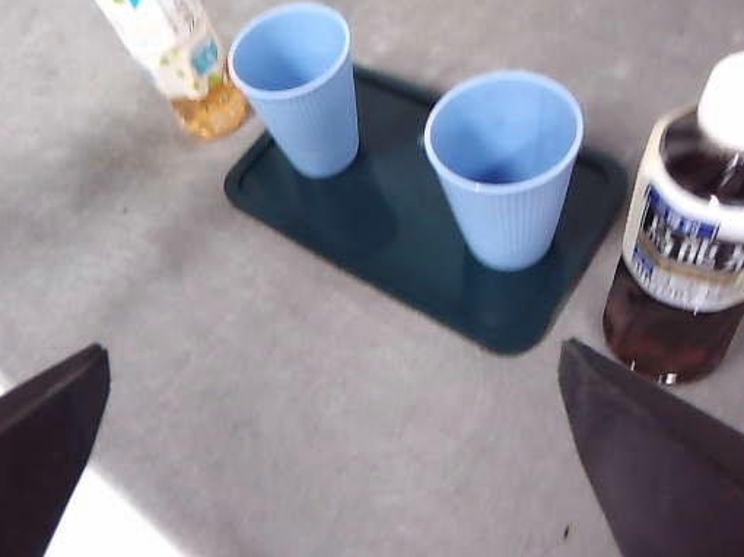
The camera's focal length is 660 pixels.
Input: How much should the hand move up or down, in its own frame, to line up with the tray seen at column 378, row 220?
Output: Move 4.3 in down.
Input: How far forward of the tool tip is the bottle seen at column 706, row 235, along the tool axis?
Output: 5.0 in from the fingertips.
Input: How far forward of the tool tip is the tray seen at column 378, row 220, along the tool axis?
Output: 13.1 in from the fingertips.
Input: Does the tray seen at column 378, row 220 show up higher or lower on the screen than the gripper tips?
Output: In the frame, the tray seen at column 378, row 220 appears higher than the gripper tips.
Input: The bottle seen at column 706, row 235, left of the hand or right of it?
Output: It's right for the bottle seen at column 706, row 235.
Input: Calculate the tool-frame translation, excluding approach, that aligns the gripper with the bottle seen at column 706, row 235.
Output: Move 5.6 in right and 1.2 in down.
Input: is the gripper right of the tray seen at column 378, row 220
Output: no
